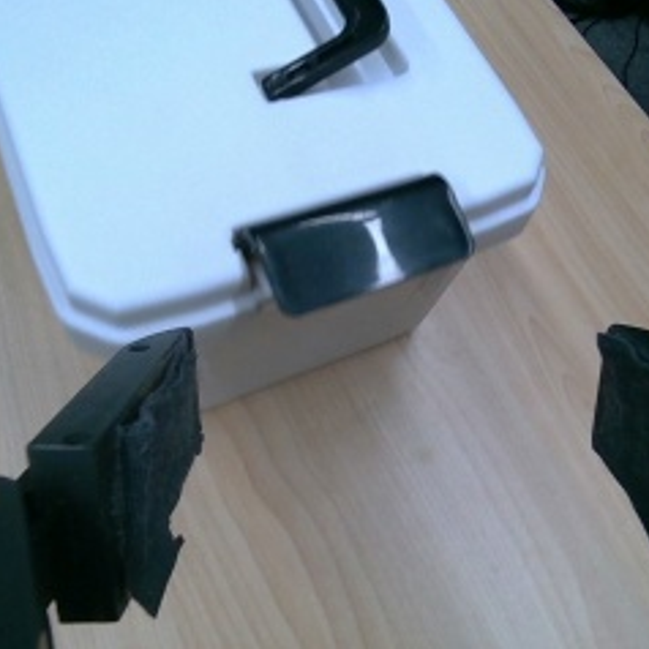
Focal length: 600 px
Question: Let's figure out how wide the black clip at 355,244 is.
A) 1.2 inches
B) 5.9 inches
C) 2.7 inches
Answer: A

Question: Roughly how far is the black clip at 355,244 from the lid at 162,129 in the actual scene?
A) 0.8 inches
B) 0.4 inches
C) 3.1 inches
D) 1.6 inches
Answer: C

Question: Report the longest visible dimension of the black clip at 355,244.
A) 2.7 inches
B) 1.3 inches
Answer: A

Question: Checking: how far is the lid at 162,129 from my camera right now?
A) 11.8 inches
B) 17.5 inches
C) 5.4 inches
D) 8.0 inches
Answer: D

